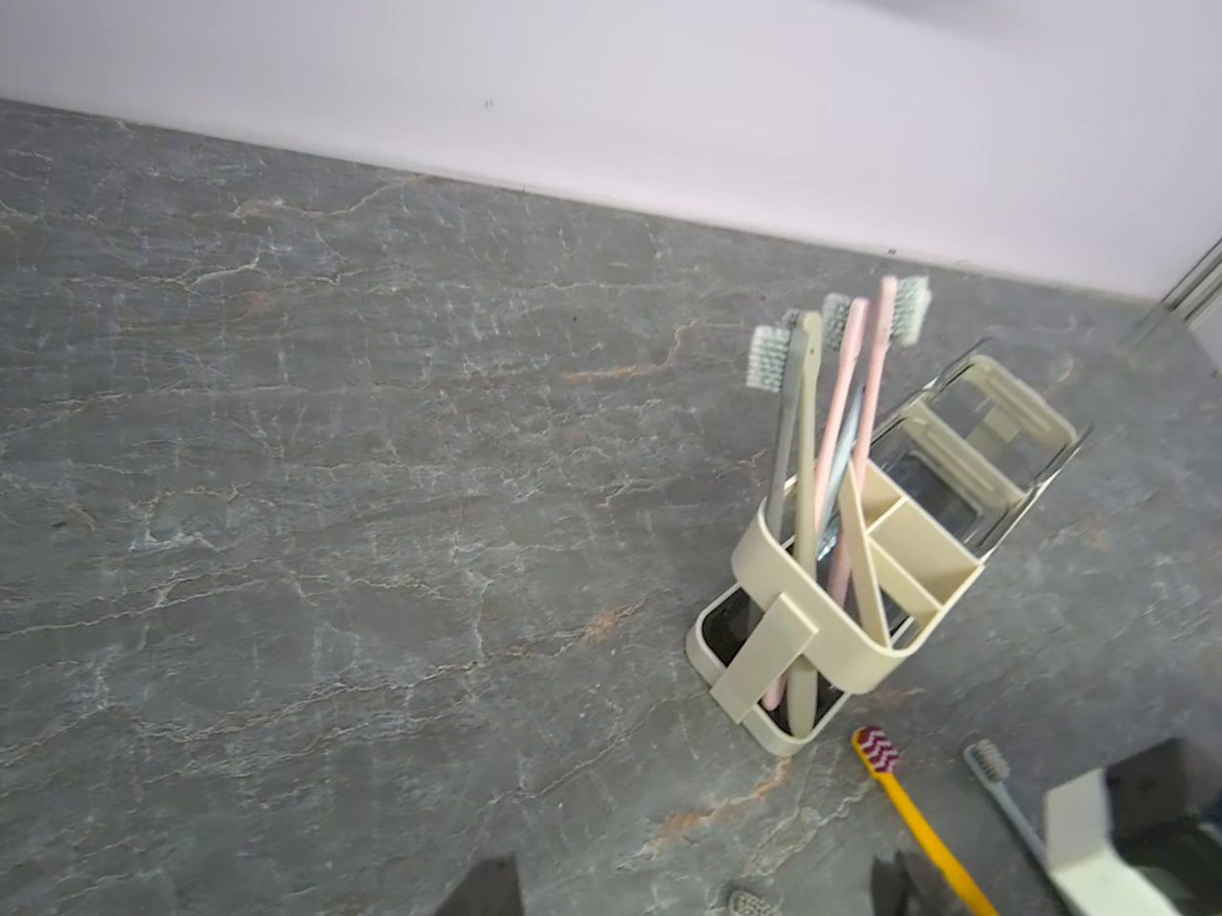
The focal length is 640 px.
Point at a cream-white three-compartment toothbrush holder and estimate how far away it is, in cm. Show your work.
Location: (955, 505)
Endpoints: (712, 692), (1042, 399)
Span in the image = sqrt((1042 - 712)^2 + (692 - 399)^2) = 441 px
True span ≈ 25.2 cm
Distance from the camera = focal length * true span / span in the image = 640 * 25.2 / 441 = 36.6 cm
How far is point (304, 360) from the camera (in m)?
0.37
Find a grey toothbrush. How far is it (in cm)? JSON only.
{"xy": [751, 909], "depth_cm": 27.6}
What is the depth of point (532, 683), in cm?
30.9
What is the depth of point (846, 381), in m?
0.25
